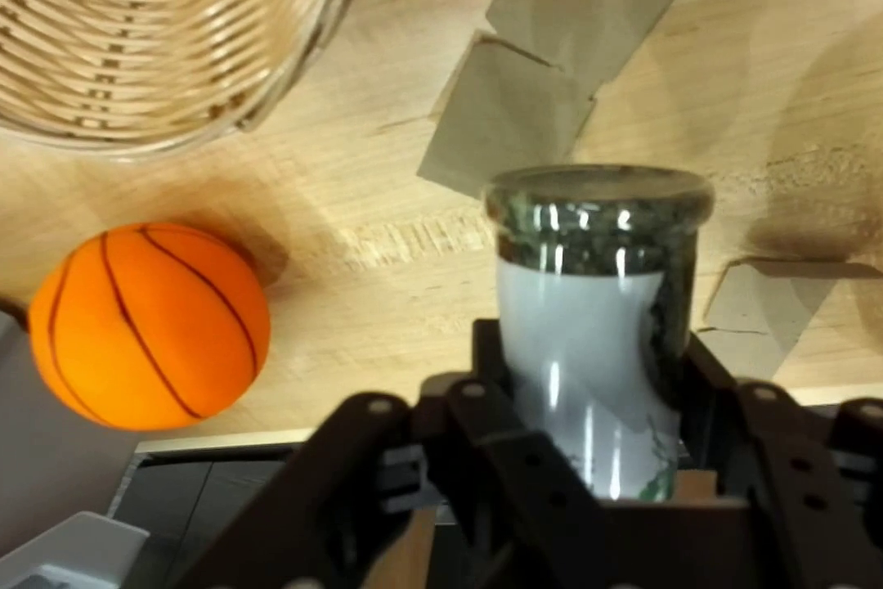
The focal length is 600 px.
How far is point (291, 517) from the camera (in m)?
0.087
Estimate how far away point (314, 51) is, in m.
0.138
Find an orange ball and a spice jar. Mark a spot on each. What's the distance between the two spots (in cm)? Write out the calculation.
Orange ball: pixel (149, 317), depth ~ 21.5 cm
Spice jar: pixel (599, 223), depth ~ 12.3 cm
Difference across the image ~ 14.4 cm
Depth difference = 21.5 - 12.3 = 9.2 cm
Straight-line distance = sqrt(difference across the image**2 + depth difference**2) = sqrt(14.4**2 + 9.2**2) = 17.1 cm
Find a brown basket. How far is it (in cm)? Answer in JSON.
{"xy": [116, 78], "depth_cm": 17.1}
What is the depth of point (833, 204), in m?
0.216
